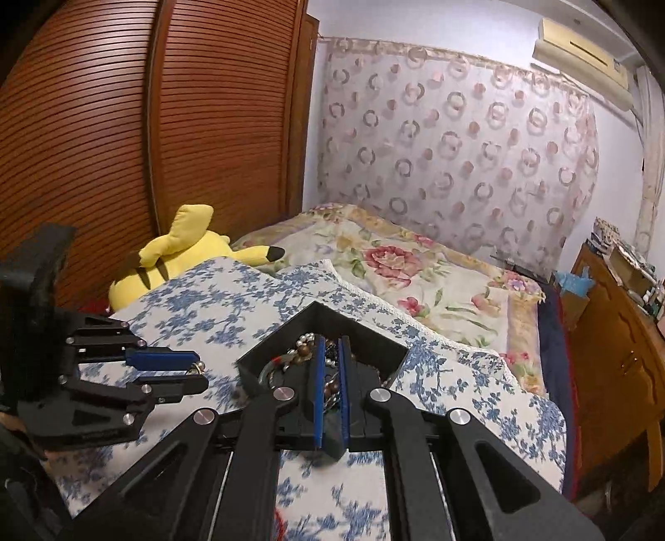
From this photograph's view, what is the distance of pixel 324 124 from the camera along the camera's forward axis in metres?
1.93

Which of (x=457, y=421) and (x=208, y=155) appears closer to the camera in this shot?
(x=457, y=421)

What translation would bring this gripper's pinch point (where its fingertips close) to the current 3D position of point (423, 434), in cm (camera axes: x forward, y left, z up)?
(-7.0, -2.5, -0.7)

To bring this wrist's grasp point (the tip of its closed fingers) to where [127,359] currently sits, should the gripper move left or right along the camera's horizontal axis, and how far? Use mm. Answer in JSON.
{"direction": "left", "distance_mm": 149}

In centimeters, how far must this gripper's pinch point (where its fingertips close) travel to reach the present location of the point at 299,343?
18.7

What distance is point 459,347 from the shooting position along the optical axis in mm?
685

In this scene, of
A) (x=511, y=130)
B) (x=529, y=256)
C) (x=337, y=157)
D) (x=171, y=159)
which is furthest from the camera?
(x=337, y=157)

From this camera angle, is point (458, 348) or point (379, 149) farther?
point (379, 149)

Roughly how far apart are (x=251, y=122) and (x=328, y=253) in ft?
2.22

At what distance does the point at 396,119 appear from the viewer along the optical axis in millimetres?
1645

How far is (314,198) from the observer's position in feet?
7.68

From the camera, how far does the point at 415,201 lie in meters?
1.90

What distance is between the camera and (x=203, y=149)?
78.1 cm

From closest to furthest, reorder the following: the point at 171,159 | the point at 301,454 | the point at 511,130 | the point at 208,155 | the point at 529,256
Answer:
the point at 301,454 < the point at 171,159 < the point at 208,155 < the point at 511,130 < the point at 529,256

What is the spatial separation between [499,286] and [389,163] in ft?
4.32

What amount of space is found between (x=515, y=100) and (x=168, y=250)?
7.114 ft

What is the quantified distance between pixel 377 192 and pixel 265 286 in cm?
182.8

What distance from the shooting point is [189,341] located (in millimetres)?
303

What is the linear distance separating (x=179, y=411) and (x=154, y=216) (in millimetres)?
785

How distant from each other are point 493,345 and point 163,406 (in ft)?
2.91

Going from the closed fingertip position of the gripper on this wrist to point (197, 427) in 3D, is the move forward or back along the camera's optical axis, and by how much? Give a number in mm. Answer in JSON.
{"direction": "back", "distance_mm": 70}

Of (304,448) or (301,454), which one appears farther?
(301,454)

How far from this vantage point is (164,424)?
0.659 ft

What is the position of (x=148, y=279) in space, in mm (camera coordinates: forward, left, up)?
(531, 463, 5)

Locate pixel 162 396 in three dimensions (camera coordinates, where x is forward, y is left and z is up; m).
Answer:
(0.128, 0.110, -0.076)

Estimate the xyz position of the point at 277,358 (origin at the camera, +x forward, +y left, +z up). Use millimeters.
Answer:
(274, 60, -87)

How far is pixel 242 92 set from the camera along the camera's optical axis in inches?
31.33
